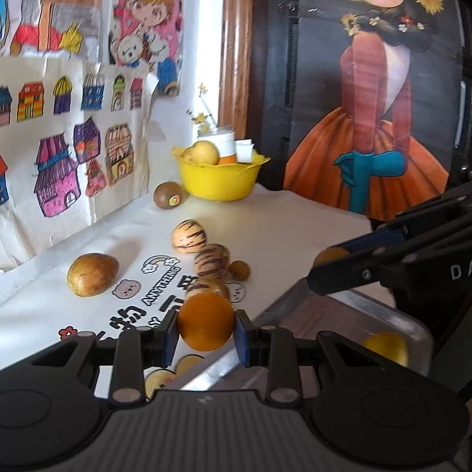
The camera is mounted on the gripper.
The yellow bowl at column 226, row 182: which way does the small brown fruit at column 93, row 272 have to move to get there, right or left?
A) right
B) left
A
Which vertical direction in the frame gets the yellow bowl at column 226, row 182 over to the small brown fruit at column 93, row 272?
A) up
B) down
B
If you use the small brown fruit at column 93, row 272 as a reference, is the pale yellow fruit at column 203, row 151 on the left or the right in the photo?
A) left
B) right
B
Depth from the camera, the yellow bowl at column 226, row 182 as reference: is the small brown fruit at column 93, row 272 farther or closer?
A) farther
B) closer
B
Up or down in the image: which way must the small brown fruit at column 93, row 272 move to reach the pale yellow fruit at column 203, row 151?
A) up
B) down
A
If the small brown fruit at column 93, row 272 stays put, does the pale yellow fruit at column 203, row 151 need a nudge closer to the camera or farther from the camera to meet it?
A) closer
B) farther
A
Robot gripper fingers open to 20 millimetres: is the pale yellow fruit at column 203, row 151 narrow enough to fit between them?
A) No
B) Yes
A
